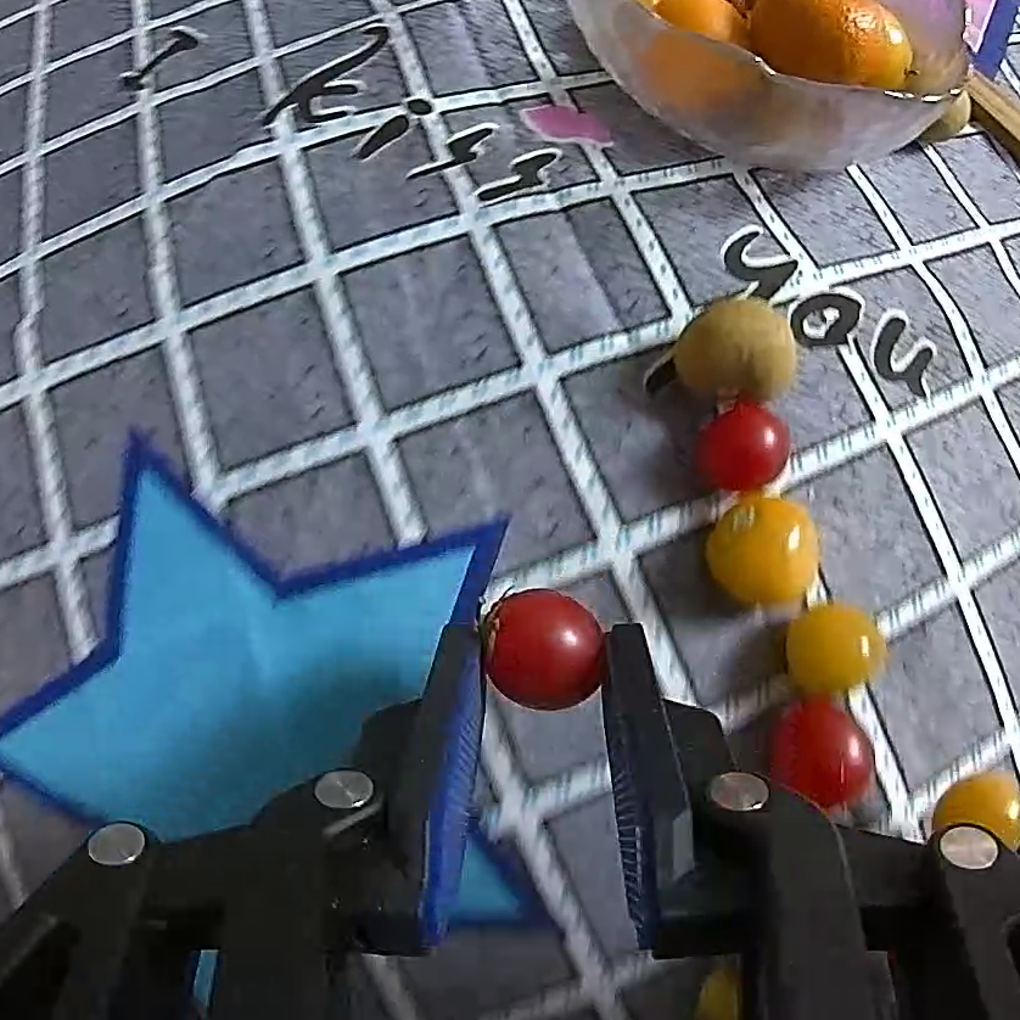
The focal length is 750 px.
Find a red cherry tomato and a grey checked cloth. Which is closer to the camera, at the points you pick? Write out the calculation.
Red cherry tomato: at (543, 648), depth ≈ 11.4 cm
Grey checked cloth: at (51, 230), depth ≈ 16.6 cm
Comparison: 11.4 < 16.6
Closer: red cherry tomato
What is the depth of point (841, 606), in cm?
14.5
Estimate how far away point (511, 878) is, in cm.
13.3
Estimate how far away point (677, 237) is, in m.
0.183
